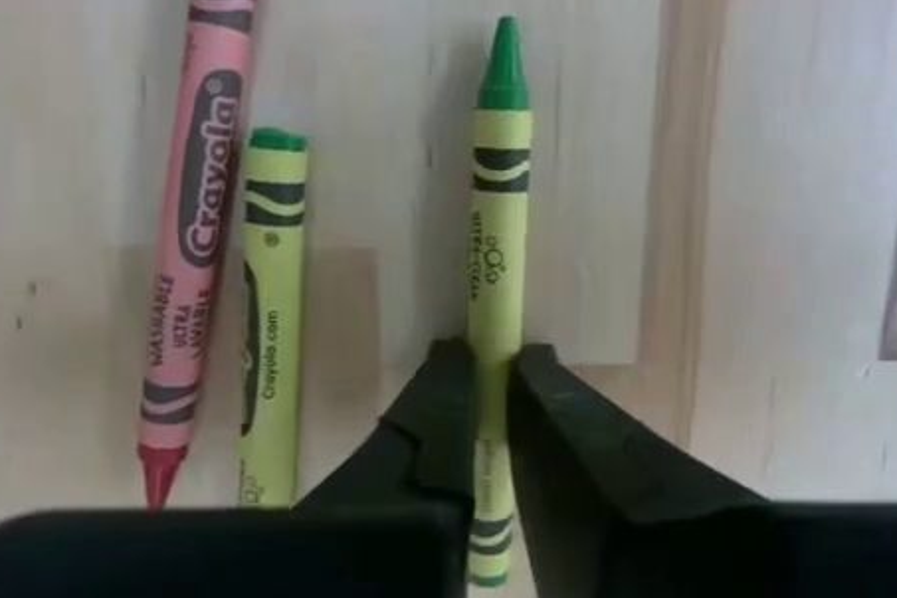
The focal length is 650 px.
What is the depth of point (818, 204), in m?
0.106
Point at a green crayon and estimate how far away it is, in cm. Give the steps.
Location: (494, 232)
Opposite edges: (484, 587), (507, 19)
Size in pixels = √((507 − 484)² + (587 − 19)²) = 568 px
Physical size ≈ 9.1 cm
Distance from the camera = focal length × physical size / size in pixels = 650 × 9.1 / 568 = 10.4 cm
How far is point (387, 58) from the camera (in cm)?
9.7
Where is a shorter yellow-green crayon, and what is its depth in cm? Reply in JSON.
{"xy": [270, 313], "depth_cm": 9.7}
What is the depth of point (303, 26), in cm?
9.5
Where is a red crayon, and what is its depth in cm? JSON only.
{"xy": [200, 175], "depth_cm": 9.4}
